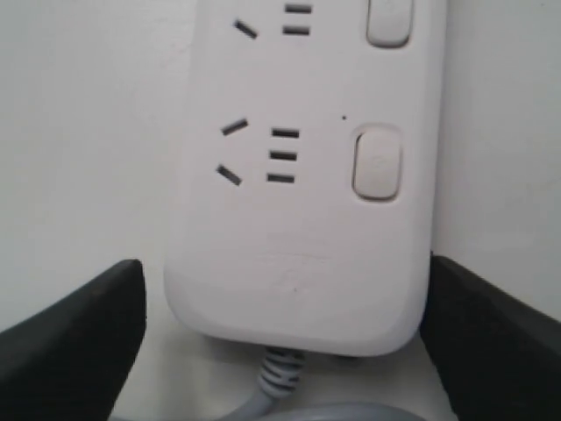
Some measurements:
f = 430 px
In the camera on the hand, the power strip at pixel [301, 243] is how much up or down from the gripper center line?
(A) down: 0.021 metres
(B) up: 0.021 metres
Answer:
B
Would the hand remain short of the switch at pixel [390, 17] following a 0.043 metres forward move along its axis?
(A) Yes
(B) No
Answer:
B
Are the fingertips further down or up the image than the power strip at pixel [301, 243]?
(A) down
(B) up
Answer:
A
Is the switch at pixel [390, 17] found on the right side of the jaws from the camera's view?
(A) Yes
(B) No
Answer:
A
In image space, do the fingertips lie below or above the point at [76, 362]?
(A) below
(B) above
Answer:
B
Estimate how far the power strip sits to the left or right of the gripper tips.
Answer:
right: 0.004 metres
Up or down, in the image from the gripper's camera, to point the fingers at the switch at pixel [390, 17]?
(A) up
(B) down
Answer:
A
